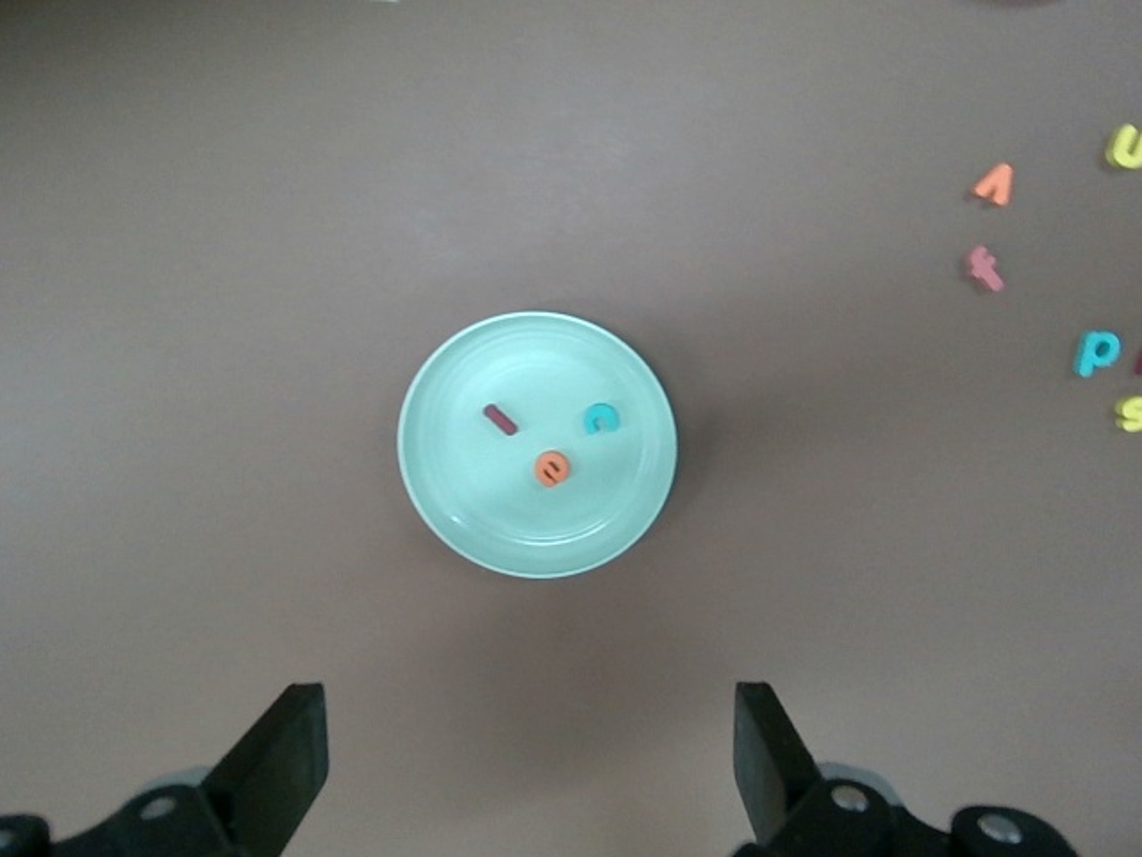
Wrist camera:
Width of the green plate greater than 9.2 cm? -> Yep.
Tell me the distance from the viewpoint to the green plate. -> I'd say 49.6 cm.
